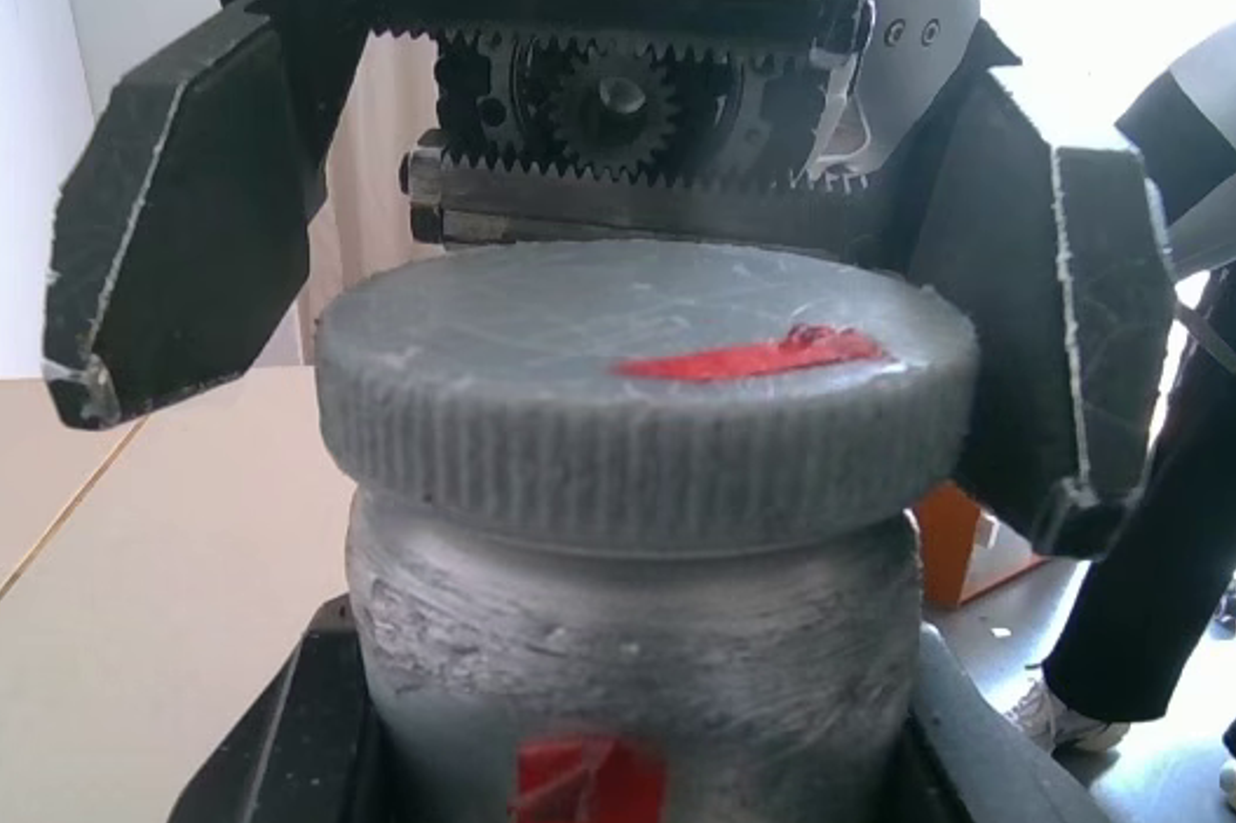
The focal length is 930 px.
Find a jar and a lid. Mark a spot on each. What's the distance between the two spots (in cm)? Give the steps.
Jar: at (634, 561), depth ≈ 5.6 cm
Lid: at (690, 366), depth ≈ 5.6 cm
Difference in the image plane ≈ 1.2 cm
Depth difference = 5.6 - 5.6 = 0.0 cm
Total distance = √(difference in the image plane² + depth difference²) = √(1.2² + 0.0²) = 1.2 cm
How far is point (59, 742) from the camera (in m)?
0.336
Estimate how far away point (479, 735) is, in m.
0.063
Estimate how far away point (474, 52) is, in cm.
10.3
